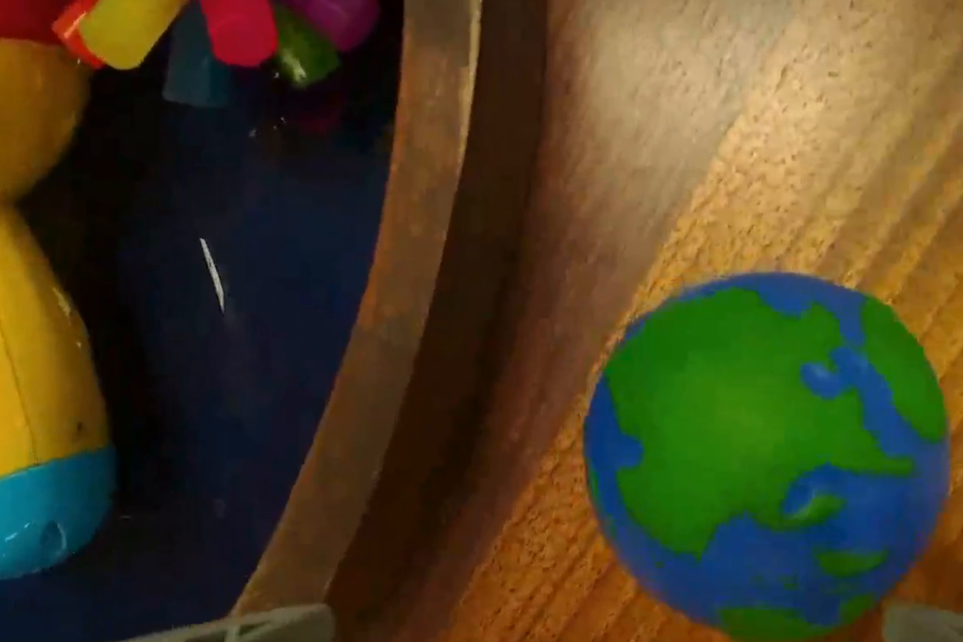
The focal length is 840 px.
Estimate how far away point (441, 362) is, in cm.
16.4
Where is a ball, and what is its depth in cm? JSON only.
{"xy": [770, 426], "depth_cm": 12.0}
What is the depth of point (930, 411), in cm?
12.9
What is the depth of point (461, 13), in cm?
14.1
